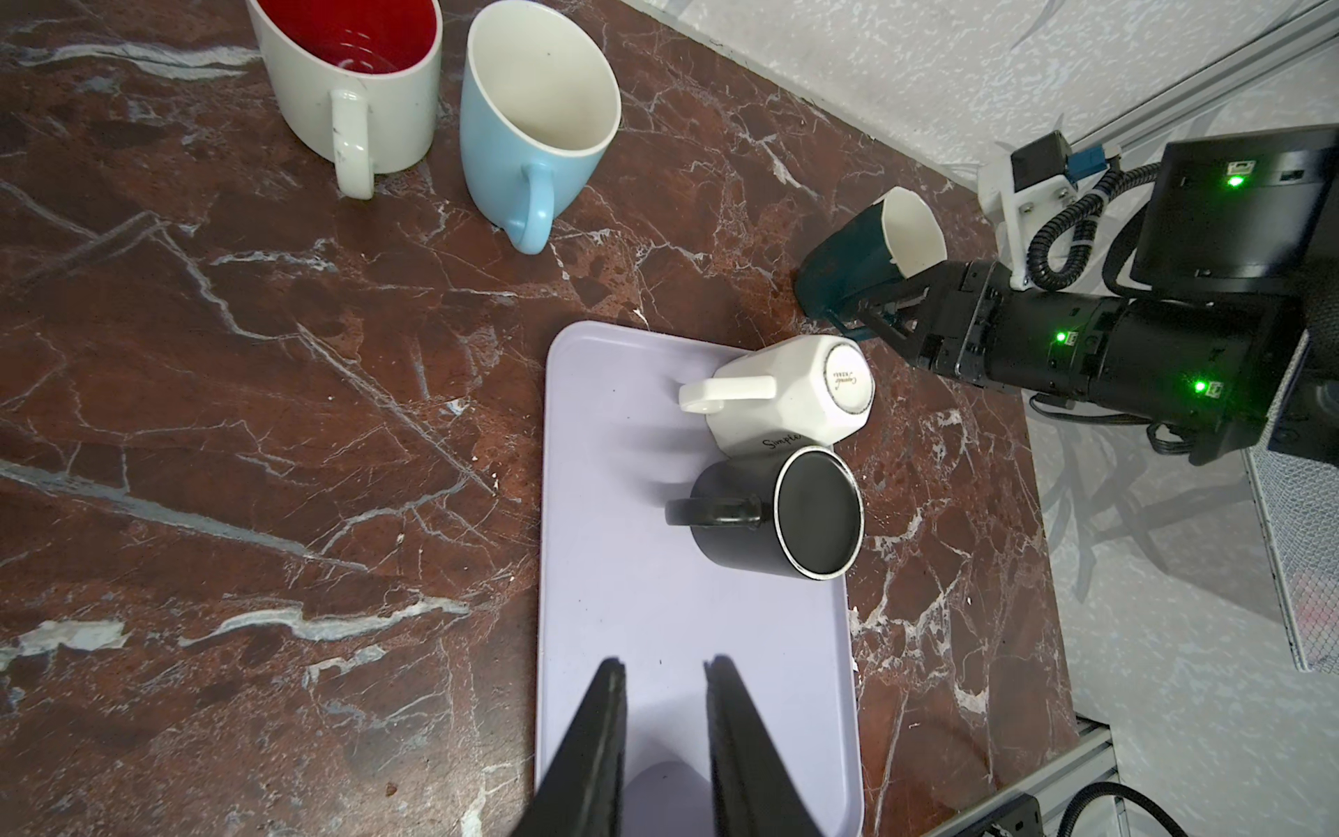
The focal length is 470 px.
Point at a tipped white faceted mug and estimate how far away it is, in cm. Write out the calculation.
Position in the image: (783, 395)
Edges: (710, 428), (870, 371)
Size in pixels = sqrt((870 - 710)^2 + (428 - 371)^2) = 170 px
Real size ≈ 12.3 cm
Distance from the camera = focal length * real size / size in pixels = 470 * 12.3 / 170 = 34.0 cm
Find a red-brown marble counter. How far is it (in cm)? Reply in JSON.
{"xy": [289, 363], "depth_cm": 26.0}
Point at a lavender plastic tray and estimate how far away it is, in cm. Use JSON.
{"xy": [653, 616], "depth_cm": 33.5}
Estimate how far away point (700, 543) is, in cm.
35.9
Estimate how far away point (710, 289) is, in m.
0.417
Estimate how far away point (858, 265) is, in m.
0.402
